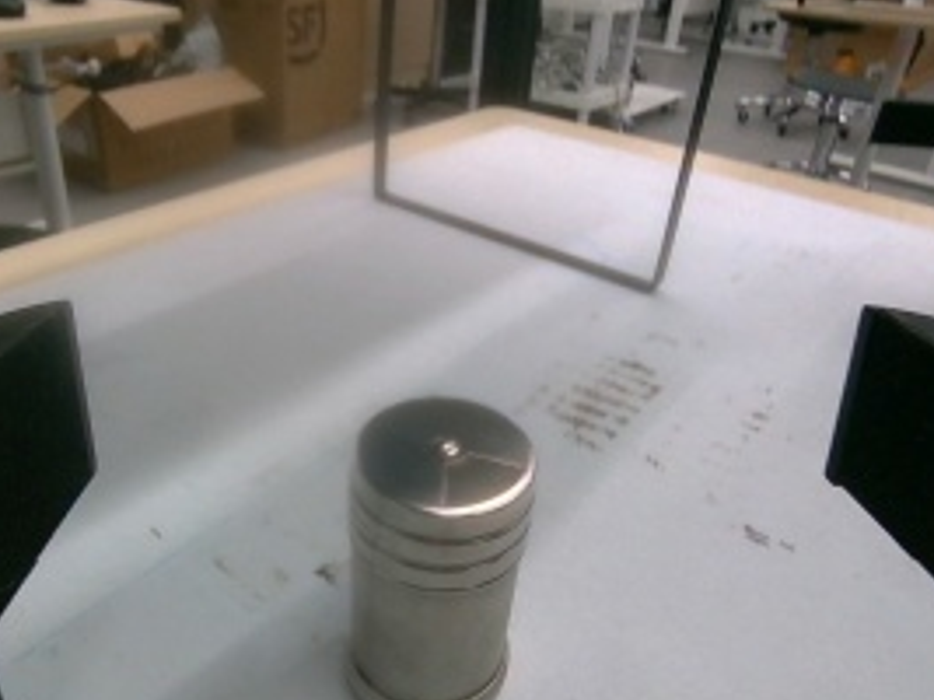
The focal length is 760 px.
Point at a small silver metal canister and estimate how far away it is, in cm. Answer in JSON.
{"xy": [446, 460], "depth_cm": 16.5}
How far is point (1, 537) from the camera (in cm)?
7.3
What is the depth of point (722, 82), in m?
3.92
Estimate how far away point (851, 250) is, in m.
0.47
